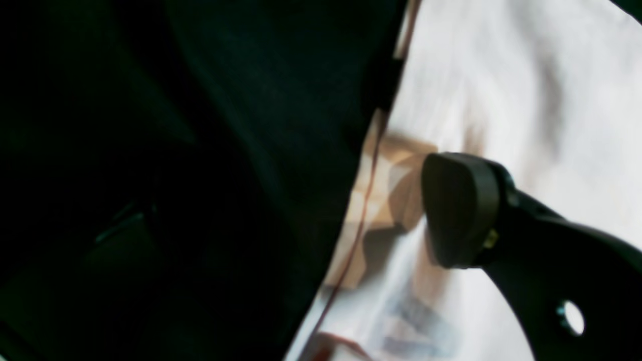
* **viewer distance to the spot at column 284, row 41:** 99 millimetres
